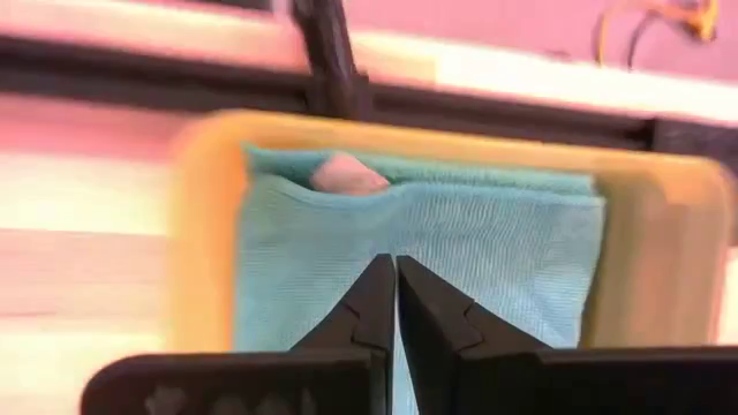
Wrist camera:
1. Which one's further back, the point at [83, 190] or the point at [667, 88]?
The point at [667, 88] is further.
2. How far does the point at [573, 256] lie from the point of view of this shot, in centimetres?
17.3 cm or so.
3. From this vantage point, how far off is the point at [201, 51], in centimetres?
Approximately 15.0 cm.
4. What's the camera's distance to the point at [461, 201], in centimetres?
Roughly 15.8 cm from the viewpoint.
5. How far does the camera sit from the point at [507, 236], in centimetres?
16.4 cm.
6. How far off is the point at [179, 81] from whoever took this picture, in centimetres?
The depth is 15.1 cm.
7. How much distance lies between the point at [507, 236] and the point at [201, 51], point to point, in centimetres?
That's roughly 15.0 cm.
